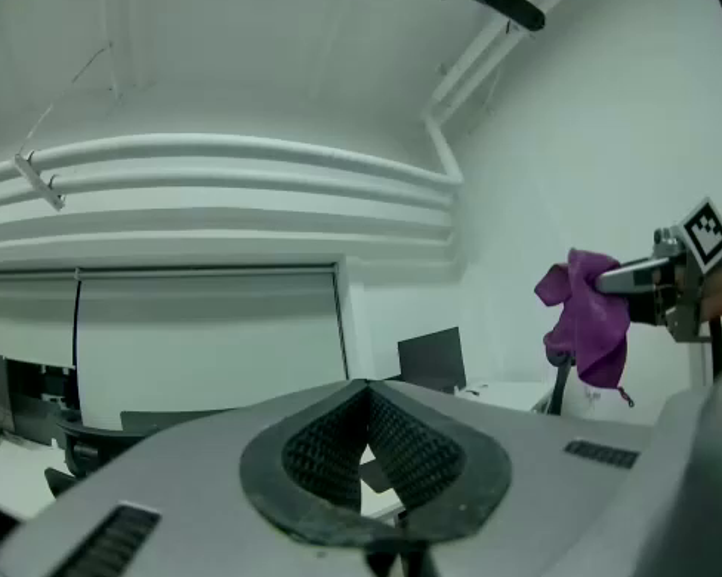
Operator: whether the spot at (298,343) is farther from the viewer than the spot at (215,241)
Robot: yes
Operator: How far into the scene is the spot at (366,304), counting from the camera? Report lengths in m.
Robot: approximately 1.380 meters
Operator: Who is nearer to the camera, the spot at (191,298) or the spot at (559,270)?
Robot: the spot at (559,270)
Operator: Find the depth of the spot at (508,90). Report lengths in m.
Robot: approximately 1.251 meters
